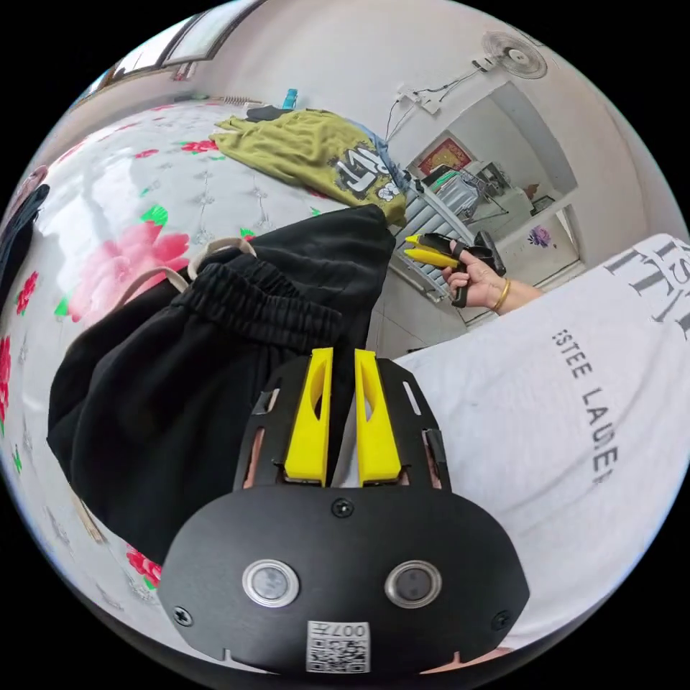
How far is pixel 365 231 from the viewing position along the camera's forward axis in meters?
0.36

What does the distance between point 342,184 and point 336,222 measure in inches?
11.13

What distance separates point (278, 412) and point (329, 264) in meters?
0.25

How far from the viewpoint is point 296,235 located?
0.893ft

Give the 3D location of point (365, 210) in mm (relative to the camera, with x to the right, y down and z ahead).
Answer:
(38, -302, 379)

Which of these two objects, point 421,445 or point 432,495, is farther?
point 421,445

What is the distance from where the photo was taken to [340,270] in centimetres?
28.8

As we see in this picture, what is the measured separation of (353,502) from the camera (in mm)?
47

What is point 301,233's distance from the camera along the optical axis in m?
0.28

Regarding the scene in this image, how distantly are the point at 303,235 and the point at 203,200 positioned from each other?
0.20 metres

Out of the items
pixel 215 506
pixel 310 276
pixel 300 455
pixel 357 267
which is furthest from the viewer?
pixel 357 267

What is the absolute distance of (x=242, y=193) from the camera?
286 mm

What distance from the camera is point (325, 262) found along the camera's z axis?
278 mm

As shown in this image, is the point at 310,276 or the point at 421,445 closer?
the point at 421,445

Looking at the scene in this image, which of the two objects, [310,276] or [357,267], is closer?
[310,276]

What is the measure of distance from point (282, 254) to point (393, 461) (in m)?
0.26

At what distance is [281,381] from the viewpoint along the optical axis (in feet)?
0.31

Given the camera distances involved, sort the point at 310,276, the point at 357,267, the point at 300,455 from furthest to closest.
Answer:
the point at 357,267
the point at 310,276
the point at 300,455

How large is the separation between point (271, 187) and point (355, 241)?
23.4 centimetres

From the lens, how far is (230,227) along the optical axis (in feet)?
0.81

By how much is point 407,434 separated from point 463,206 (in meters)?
2.31

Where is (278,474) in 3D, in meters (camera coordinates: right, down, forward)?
(-0.023, 0.042, 0.058)

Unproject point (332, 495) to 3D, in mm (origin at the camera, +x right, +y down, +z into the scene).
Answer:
(-4, 41, 48)
